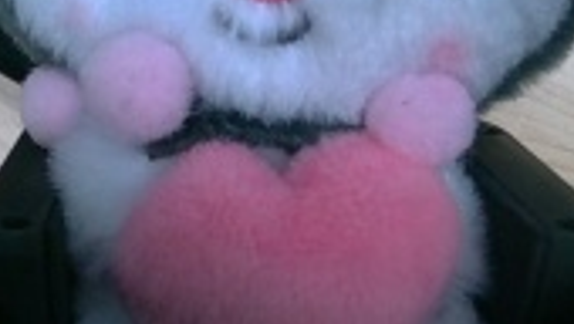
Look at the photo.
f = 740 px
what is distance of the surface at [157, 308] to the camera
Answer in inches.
3.0 in.
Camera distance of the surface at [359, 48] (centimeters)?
7.7 cm.
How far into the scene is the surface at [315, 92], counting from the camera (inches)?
3.1 in.
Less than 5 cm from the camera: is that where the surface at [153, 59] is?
Nope.
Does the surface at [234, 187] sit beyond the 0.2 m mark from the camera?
Nope.
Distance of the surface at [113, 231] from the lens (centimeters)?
8.0 cm.
